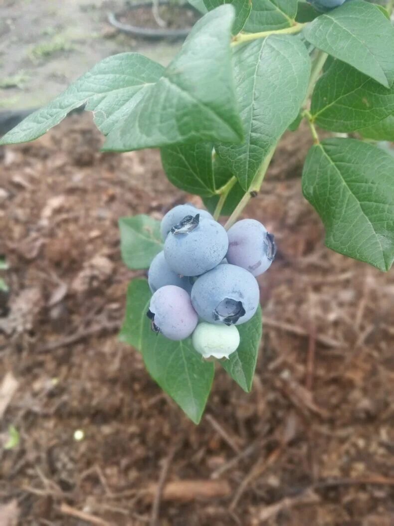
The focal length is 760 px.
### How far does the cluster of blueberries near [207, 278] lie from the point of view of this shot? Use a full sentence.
Relative to the camera, the cluster of blueberries near [207, 278] sits at a depth of 8 in.

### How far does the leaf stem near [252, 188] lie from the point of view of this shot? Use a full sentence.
Relative to the camera, the leaf stem near [252, 188] sits at a depth of 8 in.

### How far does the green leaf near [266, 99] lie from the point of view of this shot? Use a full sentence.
Relative to the camera, the green leaf near [266, 99] sits at a depth of 7 in.

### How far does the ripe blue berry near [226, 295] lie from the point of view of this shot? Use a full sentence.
Relative to the camera, the ripe blue berry near [226, 295] sits at a depth of 7 in.

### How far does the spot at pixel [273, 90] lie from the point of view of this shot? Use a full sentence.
Relative to the camera, the spot at pixel [273, 90] sits at a depth of 7 in.

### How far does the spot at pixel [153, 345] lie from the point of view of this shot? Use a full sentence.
Relative to the camera, the spot at pixel [153, 345] sits at a depth of 10 in.

